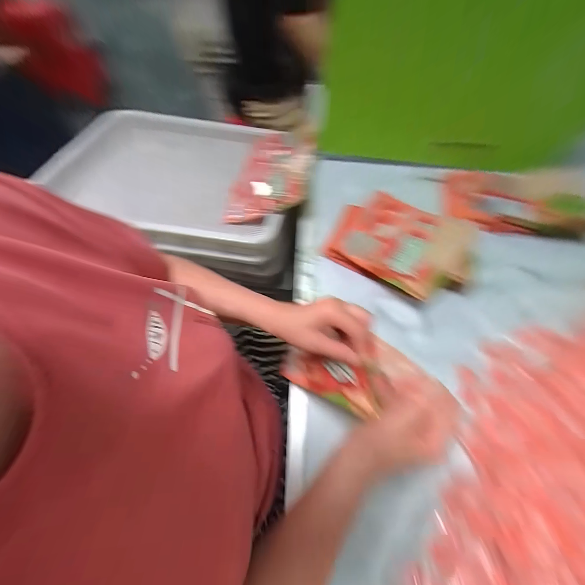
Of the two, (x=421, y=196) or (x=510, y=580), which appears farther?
(x=421, y=196)

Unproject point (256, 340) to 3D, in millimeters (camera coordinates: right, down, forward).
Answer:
(-80, 107, 568)

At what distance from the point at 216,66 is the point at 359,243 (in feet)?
4.326

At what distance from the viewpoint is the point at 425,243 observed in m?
0.515

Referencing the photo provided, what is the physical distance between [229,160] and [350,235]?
50.6 cm

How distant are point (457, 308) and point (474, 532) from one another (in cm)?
33.9

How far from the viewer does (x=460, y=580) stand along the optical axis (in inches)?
12.59

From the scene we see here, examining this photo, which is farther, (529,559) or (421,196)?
(421,196)

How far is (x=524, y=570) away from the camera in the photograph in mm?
301

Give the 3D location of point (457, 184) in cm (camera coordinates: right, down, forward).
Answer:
(41.3, -27.0, 63.5)

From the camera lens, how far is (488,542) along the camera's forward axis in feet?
1.078

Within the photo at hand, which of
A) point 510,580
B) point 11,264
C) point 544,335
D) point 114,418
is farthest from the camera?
point 544,335

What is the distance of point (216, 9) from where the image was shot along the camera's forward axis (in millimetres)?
916

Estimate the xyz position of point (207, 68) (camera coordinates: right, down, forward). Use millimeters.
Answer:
(-444, -1171, 1325)

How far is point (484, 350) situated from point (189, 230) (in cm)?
63.1

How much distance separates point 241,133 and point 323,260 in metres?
0.557

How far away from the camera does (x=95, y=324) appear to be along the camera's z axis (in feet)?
0.615

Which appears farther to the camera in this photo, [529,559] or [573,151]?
[573,151]

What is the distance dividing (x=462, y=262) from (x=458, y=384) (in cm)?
22.4

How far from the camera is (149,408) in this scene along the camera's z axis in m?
0.200

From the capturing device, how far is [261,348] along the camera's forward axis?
56.2cm

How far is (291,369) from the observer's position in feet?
1.327

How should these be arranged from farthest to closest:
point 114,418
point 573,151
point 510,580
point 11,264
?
point 573,151, point 510,580, point 114,418, point 11,264
